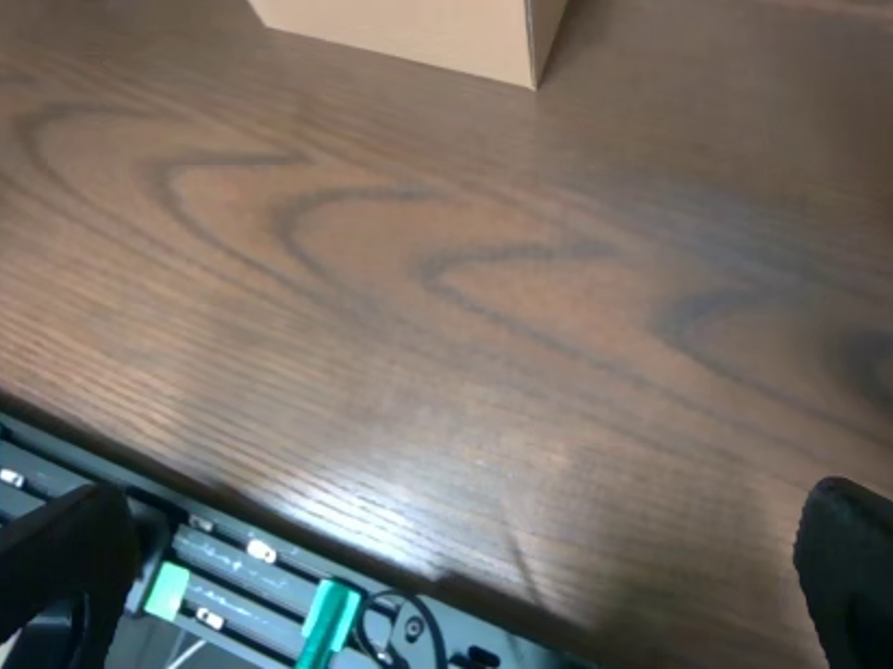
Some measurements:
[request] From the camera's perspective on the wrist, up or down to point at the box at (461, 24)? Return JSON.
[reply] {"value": "up"}
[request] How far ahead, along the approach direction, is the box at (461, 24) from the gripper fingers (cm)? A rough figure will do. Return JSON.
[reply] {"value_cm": 34}
